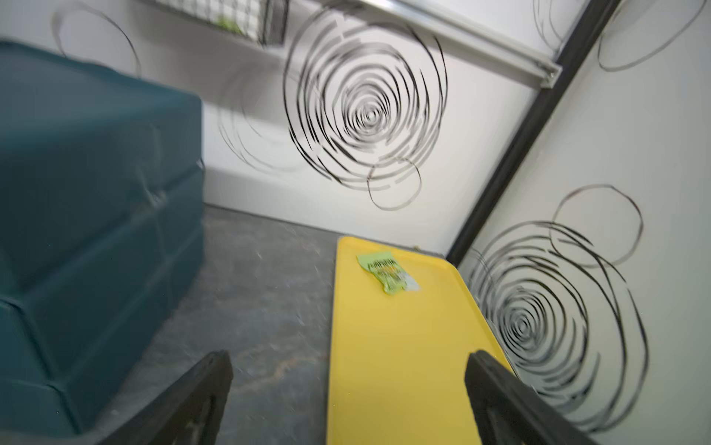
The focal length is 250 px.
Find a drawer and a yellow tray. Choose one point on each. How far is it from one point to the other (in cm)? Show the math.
Drawer: at (88, 193), depth ≈ 15.4 cm
Yellow tray: at (393, 347), depth ≈ 34.8 cm
Gap across the image ≈ 28.7 cm
Depth gap = 34.8 - 15.4 = 19.4 cm
Total distance = √(gap across the image² + depth gap²) = √(28.7² + 19.4²) = 34.6 cm
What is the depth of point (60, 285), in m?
0.15
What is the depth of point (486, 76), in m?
0.47
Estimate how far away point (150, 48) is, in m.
0.42
